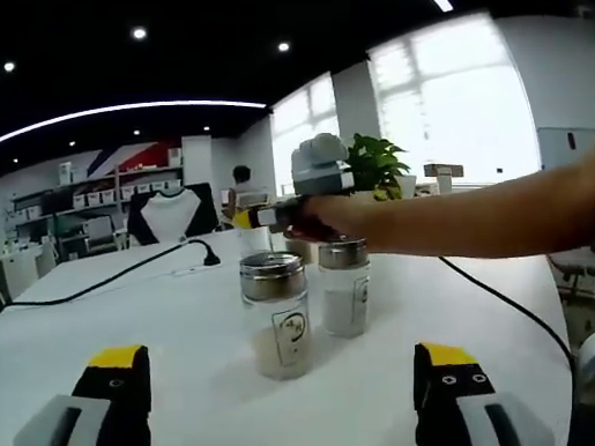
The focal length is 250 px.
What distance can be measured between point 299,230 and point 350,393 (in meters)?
0.218

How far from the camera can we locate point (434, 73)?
1.848m

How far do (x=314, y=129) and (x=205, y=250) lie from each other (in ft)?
10.445

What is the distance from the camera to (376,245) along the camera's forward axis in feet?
0.849

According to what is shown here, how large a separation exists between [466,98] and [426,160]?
0.799 meters

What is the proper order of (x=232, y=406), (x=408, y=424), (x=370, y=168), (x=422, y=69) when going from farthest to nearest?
1. (x=422, y=69)
2. (x=370, y=168)
3. (x=232, y=406)
4. (x=408, y=424)

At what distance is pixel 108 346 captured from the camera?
17.5 cm

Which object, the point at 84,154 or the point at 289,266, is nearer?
the point at 289,266

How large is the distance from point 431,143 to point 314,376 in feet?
8.323

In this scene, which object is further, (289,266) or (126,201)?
(126,201)

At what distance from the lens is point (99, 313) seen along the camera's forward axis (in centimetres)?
24.8

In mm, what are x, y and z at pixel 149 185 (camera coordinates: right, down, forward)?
(-2967, -817, 4228)

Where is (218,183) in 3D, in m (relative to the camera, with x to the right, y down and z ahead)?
(-1.744, -0.912, 5.196)

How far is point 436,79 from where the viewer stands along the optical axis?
186.0cm

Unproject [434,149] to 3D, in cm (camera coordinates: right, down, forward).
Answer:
(137.7, -75.4, 207.9)

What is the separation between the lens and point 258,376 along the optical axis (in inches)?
6.10

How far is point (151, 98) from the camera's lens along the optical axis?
3134 millimetres

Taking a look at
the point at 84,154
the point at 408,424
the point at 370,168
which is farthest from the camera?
the point at 84,154

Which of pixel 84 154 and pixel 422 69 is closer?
pixel 422 69

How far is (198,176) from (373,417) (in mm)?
5335

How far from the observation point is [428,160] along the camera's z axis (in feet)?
7.107

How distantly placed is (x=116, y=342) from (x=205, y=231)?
946mm

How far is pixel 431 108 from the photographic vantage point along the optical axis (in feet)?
6.568
